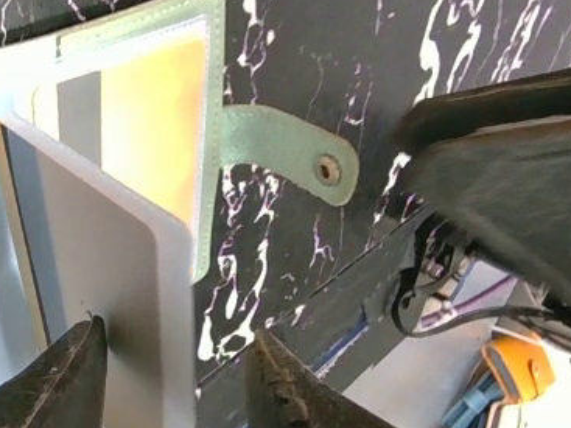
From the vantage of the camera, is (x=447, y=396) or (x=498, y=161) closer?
(x=498, y=161)

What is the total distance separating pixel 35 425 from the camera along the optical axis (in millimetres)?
80

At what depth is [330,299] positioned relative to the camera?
1.204 ft

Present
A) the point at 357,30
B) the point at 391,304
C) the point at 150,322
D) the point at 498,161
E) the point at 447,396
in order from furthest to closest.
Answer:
1. the point at 447,396
2. the point at 391,304
3. the point at 357,30
4. the point at 498,161
5. the point at 150,322

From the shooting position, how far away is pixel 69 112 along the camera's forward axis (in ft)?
0.51

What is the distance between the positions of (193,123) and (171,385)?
9.4 centimetres

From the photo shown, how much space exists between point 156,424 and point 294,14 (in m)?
0.14

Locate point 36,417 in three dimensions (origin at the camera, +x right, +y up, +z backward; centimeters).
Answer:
(-3.2, -2.7, -8.3)

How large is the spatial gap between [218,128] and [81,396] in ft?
0.38

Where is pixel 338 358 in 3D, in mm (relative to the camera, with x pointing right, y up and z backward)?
(31, -88, -415)

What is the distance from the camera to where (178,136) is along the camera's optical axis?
193 mm

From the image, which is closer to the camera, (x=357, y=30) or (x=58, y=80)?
(x=58, y=80)

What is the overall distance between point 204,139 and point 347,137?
105 mm

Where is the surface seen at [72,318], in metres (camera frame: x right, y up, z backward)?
(-0.049, -0.024, -0.149)

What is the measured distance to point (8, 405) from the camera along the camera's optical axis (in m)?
0.09

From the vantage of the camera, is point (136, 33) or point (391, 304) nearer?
point (136, 33)

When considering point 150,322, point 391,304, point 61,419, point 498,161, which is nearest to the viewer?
point 61,419

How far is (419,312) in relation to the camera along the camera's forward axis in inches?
19.63

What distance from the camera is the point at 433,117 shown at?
0.17 m

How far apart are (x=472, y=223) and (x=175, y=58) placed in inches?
3.42

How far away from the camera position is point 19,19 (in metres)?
0.14

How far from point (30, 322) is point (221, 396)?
0.505 feet

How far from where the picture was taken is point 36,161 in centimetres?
13.1
